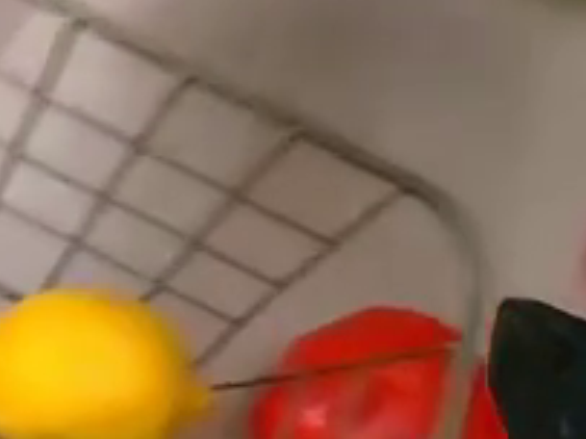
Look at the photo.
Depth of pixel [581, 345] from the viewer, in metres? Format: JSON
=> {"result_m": 0.099}
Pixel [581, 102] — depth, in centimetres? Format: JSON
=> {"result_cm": 43.3}
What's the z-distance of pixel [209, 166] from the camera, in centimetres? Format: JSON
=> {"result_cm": 35.0}
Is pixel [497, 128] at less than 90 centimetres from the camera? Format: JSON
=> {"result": true}
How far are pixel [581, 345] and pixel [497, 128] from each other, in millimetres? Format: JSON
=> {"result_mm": 319}
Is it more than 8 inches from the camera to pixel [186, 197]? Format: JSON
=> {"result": true}
